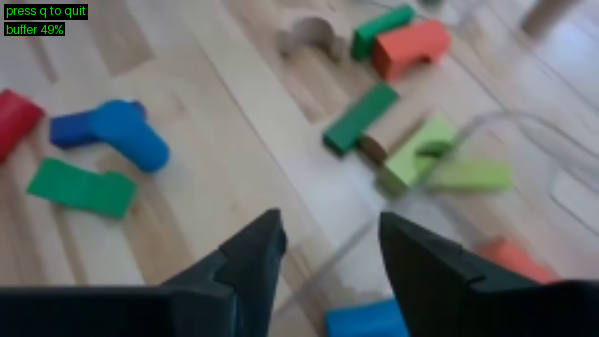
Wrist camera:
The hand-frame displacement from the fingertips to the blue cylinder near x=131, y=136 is 0.130 m to the left, 0.004 m up and 0.108 m forward.
